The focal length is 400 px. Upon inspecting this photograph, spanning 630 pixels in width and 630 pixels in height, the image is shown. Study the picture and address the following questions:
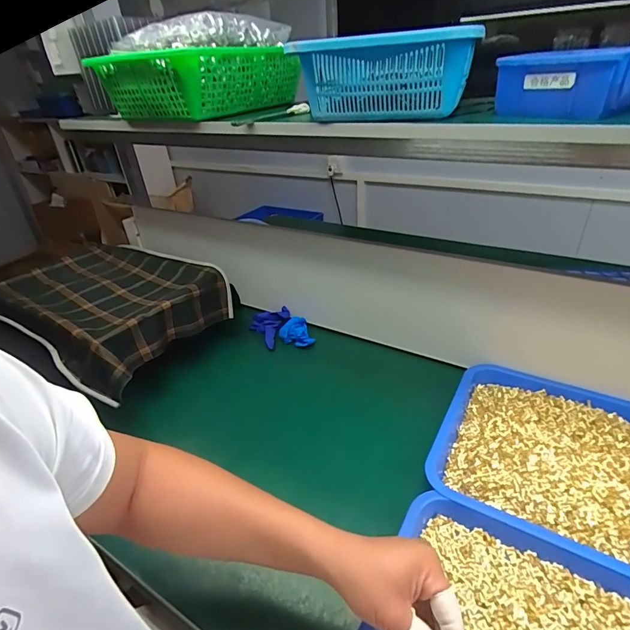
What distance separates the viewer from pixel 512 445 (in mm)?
579

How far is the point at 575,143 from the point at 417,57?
0.20 m

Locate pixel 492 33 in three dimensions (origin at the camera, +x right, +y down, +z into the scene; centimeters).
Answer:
(100.7, -159.9, 229.2)

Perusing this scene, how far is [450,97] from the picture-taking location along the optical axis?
0.48 m

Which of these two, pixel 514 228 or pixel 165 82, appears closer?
pixel 165 82

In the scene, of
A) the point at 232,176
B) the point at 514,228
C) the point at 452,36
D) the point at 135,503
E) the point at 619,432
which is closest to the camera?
the point at 135,503

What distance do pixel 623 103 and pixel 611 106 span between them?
2.8 centimetres

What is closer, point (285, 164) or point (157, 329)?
point (157, 329)

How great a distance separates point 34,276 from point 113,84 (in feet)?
1.49

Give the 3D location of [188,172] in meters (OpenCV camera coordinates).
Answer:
(-0.829, -0.934, 2.620)

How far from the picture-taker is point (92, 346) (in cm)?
64.1

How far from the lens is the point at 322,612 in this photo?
0.45 meters

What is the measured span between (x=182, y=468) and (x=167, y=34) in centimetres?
64.8

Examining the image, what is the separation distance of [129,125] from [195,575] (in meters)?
0.72

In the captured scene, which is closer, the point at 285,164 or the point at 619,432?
the point at 619,432

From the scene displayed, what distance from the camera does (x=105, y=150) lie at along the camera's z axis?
226.8 cm

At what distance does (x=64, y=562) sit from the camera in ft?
0.82

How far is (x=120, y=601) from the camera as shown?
31.4 centimetres

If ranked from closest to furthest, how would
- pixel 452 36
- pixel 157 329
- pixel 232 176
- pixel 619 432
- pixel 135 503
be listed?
pixel 135 503 < pixel 452 36 < pixel 619 432 < pixel 157 329 < pixel 232 176

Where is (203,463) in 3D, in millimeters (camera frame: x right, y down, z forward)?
(-116, 155, 417)

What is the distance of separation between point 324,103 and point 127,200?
2.03 metres

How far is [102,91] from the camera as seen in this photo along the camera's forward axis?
0.75 meters

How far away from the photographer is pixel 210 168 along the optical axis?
2528 mm
